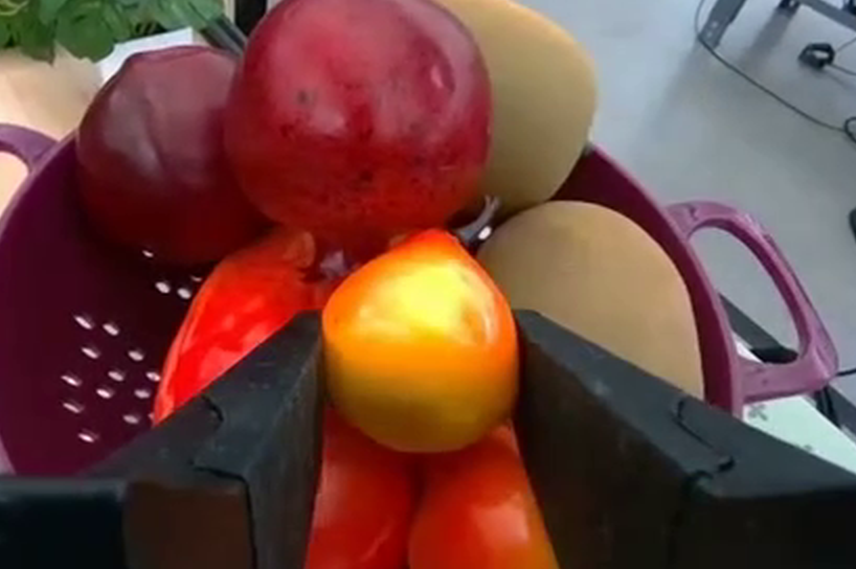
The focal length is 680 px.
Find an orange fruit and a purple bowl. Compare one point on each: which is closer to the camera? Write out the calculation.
Orange fruit: at (419, 346), depth ≈ 9.0 cm
Purple bowl: at (17, 323), depth ≈ 12.8 cm
Compare the depths: 9.0 < 12.8
Closer to the camera: orange fruit
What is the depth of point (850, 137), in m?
2.166
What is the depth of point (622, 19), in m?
2.529
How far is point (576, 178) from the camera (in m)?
0.168
